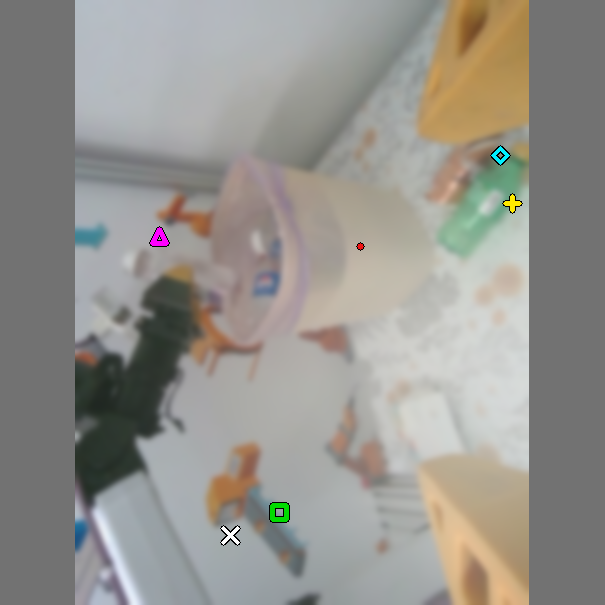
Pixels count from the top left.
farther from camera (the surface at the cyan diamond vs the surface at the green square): surface at the green square
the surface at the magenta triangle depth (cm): 78.4
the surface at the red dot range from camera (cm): 53.3
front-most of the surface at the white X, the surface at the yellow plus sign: surface at the yellow plus sign
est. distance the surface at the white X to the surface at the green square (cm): 9.7
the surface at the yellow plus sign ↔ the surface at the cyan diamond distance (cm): 7.6
